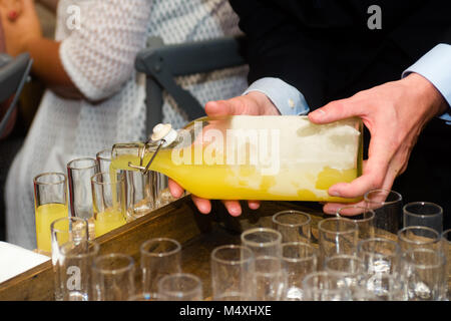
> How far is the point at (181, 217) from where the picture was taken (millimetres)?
876 millimetres from the camera.
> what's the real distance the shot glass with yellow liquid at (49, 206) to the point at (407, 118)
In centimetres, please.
Roughly 37.3 centimetres.
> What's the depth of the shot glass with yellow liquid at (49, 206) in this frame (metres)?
It's about 0.926 metres away.
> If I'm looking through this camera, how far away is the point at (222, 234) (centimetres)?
90.2 centimetres.
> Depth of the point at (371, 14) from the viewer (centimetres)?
Somewhere near 104.9 centimetres.
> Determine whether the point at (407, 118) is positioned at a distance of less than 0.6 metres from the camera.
no
